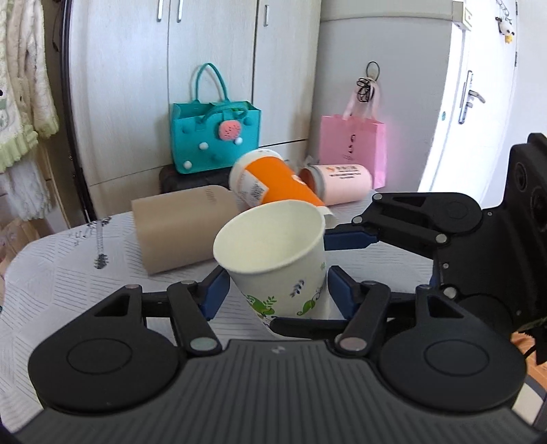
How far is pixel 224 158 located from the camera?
81.5cm

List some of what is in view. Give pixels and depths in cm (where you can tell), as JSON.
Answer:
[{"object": "leaf-print paper cup", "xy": [277, 263]}, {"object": "counter", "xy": [68, 273], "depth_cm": 20.7}]

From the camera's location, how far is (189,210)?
0.722 feet

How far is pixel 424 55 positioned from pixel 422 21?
0.136m

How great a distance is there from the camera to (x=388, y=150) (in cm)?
88.2

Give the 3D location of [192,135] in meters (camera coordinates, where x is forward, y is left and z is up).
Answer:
(0.708, 0.250, 0.223)

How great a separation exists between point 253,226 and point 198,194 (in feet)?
0.336

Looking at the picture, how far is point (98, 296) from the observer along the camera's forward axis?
19.5cm

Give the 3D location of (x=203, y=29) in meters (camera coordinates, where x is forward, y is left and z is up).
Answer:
(0.699, 0.256, 0.635)

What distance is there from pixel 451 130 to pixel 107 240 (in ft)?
3.284

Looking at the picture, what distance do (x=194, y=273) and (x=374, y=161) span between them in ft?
2.610

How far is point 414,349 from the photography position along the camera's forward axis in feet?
0.171

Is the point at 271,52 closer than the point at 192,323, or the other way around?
the point at 192,323

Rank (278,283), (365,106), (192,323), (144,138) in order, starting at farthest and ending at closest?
(365,106) > (144,138) > (278,283) > (192,323)

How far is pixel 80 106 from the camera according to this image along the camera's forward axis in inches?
22.96

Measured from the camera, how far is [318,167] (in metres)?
0.352

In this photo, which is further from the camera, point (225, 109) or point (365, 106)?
point (365, 106)

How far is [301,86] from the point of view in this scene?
3.540ft
